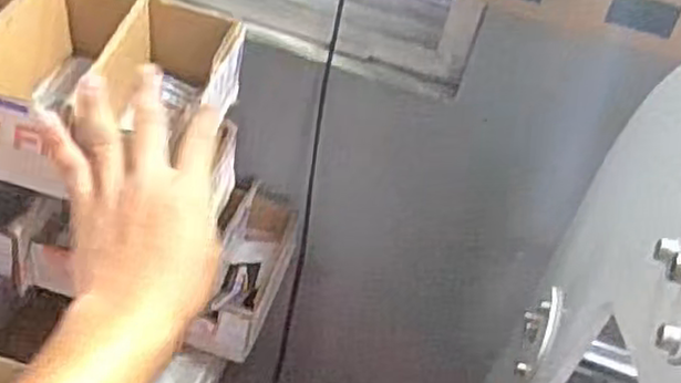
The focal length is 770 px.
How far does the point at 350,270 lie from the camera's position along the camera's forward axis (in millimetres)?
957

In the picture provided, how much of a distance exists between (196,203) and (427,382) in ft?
1.849

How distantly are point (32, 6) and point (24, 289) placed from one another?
8.36 inches

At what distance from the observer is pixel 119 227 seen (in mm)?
431

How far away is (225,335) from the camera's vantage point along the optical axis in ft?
2.375

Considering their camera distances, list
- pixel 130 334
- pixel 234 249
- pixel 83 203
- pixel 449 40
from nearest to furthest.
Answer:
pixel 130 334 → pixel 83 203 → pixel 449 40 → pixel 234 249

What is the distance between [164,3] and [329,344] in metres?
0.528

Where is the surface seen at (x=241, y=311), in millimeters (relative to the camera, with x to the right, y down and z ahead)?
(-92, 112, 715)

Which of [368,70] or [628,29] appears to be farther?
[368,70]

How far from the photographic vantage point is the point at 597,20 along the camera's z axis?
2.014ft

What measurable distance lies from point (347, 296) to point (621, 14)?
499 mm

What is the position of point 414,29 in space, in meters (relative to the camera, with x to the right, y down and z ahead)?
(0.075, -0.163, 0.773)

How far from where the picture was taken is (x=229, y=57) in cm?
57.4

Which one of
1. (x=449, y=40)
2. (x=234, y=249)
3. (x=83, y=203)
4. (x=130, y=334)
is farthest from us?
(x=234, y=249)

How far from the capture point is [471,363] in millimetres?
887

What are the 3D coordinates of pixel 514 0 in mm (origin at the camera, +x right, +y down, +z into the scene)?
(142, -156, 624)

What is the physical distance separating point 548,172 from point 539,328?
0.191 metres

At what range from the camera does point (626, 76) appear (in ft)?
2.079

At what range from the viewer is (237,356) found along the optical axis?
737mm

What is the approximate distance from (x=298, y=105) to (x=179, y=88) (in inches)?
7.27

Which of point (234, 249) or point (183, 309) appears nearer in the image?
point (183, 309)

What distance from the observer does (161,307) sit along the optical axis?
417 millimetres

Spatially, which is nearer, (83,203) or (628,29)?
(83,203)
